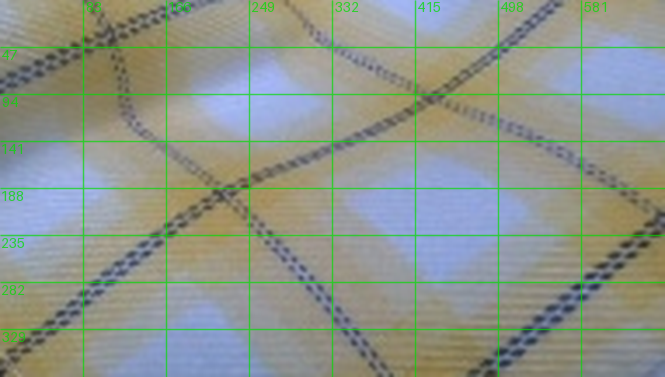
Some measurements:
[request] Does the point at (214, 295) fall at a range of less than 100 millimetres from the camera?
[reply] yes
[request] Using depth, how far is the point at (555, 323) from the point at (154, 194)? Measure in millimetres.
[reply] 43 millimetres
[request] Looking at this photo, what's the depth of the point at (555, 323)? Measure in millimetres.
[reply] 74 millimetres
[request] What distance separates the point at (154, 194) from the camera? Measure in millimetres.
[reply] 82 millimetres
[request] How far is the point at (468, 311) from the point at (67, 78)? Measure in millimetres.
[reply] 52 millimetres
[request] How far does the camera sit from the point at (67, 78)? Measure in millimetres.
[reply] 86 millimetres
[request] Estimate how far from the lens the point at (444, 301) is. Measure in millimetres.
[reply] 74 millimetres
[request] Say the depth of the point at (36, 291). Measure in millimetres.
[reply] 74 millimetres
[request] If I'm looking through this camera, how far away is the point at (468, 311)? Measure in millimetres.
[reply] 73 millimetres
